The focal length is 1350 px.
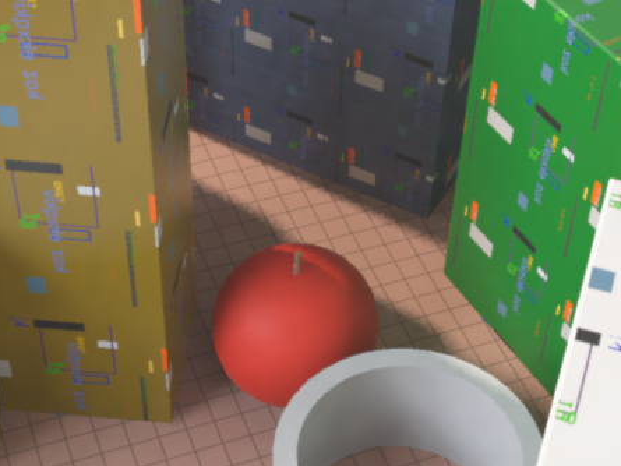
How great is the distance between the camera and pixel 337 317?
486 mm

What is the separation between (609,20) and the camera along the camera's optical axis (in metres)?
0.431

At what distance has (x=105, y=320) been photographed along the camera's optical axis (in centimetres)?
47.5

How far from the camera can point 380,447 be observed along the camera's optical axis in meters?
0.510

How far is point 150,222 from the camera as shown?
17.25 inches

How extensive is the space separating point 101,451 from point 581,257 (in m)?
0.191

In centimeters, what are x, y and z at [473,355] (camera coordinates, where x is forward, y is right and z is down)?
(54.3, 6.6, 4.9)

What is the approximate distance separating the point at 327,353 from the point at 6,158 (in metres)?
0.135

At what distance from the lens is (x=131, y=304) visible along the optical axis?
1.534 ft

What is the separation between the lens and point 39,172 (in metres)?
0.426

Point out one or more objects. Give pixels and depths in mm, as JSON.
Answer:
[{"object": "box", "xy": [69, 137], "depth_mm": 415}]

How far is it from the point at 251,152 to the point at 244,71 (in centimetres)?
4.5

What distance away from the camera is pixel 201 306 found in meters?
0.557

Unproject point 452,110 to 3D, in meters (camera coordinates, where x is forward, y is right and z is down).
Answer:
(0.567, 0.060, -0.052)
